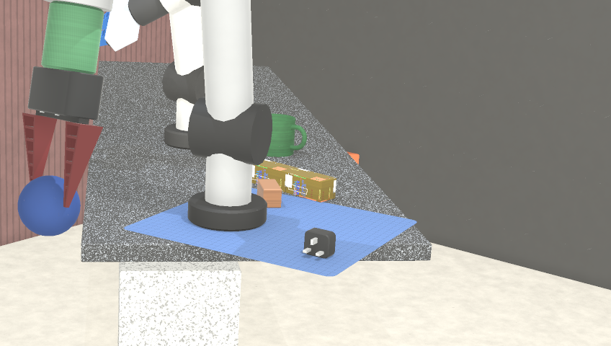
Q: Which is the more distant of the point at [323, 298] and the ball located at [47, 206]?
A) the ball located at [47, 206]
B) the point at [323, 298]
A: B
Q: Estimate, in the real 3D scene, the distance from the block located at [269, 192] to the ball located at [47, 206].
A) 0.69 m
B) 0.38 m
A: A
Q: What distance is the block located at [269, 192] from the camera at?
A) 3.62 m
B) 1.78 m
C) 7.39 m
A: B
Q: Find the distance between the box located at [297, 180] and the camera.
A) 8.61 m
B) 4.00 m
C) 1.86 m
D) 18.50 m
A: C
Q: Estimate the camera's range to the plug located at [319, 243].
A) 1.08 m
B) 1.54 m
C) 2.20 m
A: B
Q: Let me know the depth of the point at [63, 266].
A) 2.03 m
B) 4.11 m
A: B
